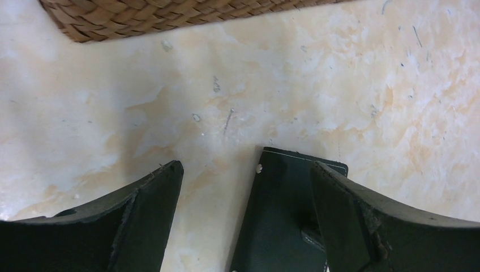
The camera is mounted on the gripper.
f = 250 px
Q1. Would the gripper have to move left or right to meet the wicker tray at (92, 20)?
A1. left

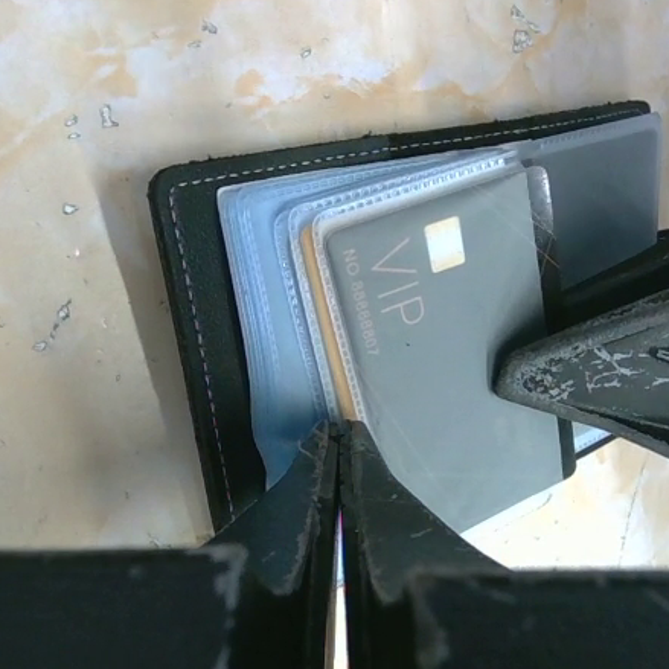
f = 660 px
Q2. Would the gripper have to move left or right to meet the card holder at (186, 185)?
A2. left

